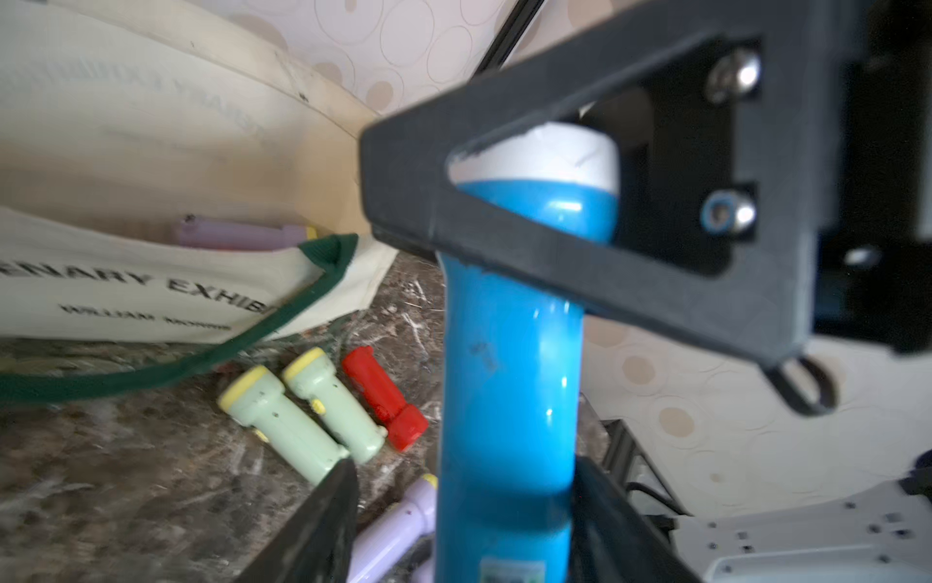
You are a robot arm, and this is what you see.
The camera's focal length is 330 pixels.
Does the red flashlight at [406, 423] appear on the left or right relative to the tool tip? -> In this image, the red flashlight at [406, 423] sits on the gripper's left.
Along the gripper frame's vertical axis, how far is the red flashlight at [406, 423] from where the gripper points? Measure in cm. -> The TCP, moving up or down in the gripper's frame to center on the red flashlight at [406, 423], needs to go 20.0 cm down.
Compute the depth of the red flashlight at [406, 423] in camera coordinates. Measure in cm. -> The scene depth at the red flashlight at [406, 423] is 36.5 cm.
